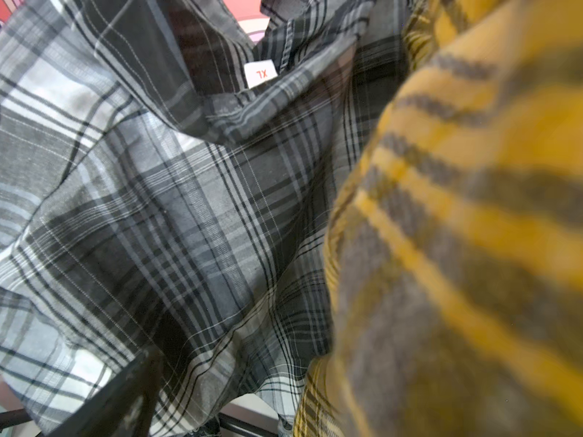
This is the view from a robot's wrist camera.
Given the point at <142, 357> and the point at <238, 204>, return the one farther from the camera. Tell me briefly.
Answer:
The point at <238, 204>, by depth.
What's the straight distance from the point at <21, 372> over to the point at <266, 209>? Tell me briefly.
Answer:
16.5 centimeters or so.
Is the point at <266, 209> out past 30 centimeters from the camera? Write 1 for yes and 0 for no.
Answer:
0
camera to the point at <21, 372> distance pls
Tell me briefly.
Answer:
Estimated at 13.0 centimeters.
Could you estimate how far the point at <120, 82> is from the camera? Tell me briefly.
Answer:
About 11.3 centimeters from the camera.
Can you estimate how far the point at <238, 204> is from the point at <120, 82>? Answer in a sentence.
Answer:
The distance is about 7.9 centimeters.
Find the distance between the point at <184, 188> and the point at <142, 357>. Answer in a sentence.
Answer:
I'd say 8.2 centimeters.
